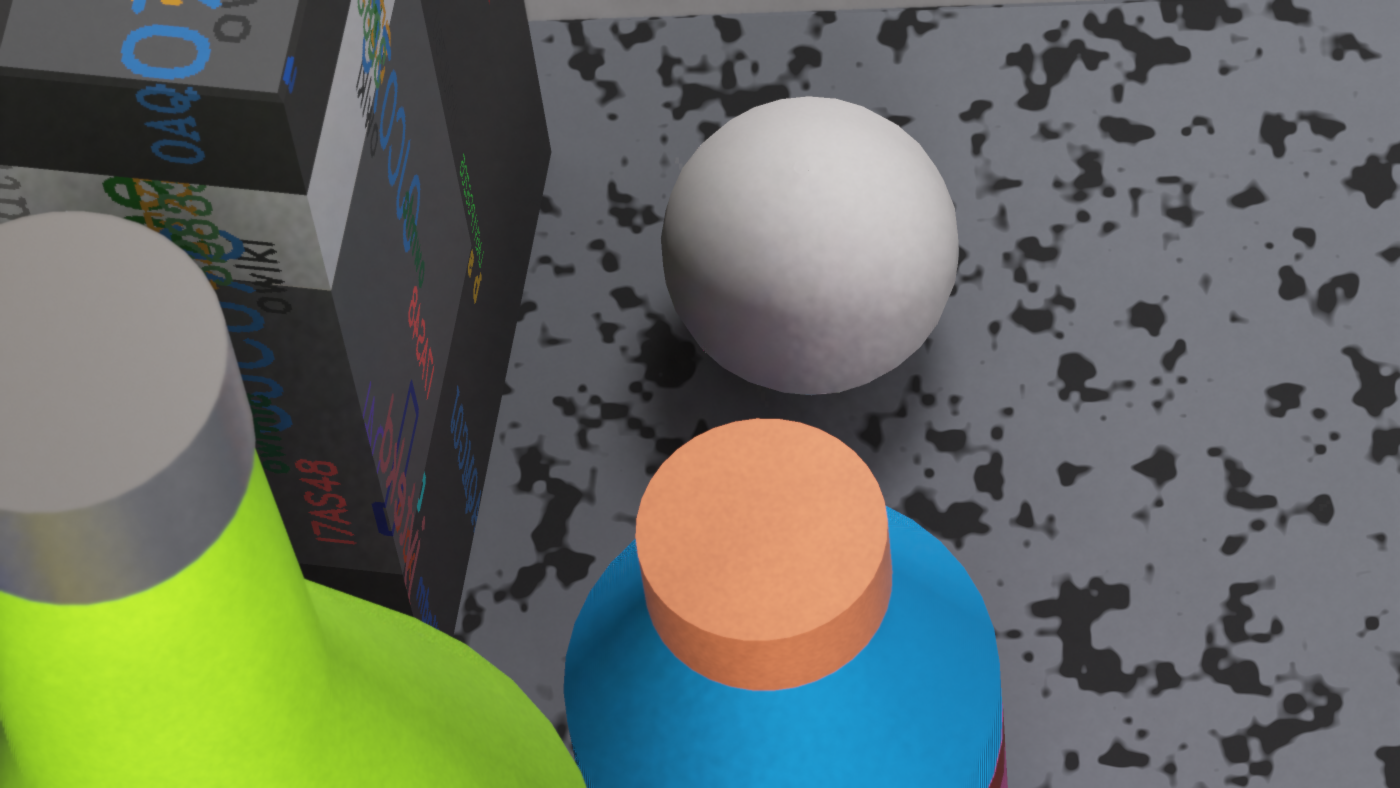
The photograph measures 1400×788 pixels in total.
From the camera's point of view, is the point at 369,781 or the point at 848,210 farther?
the point at 848,210

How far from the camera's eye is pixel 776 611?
0.667m

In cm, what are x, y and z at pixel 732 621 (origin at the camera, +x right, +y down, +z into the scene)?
(0.4, 2.7, 66.6)

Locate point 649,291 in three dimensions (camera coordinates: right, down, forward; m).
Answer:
(-0.007, -0.015, 0.838)

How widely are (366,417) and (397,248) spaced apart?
0.079 feet

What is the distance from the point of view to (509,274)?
2.709 ft

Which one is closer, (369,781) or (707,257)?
(369,781)

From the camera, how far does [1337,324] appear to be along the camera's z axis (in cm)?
82.7

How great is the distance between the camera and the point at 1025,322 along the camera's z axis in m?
0.831

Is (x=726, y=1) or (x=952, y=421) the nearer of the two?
(x=952, y=421)

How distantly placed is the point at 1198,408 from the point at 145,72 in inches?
8.26

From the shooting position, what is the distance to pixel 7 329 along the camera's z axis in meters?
0.489

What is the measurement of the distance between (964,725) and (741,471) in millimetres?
46

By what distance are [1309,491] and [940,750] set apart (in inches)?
5.38

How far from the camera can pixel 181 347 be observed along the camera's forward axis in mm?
487

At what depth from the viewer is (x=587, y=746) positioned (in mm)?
700

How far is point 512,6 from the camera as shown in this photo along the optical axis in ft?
2.644
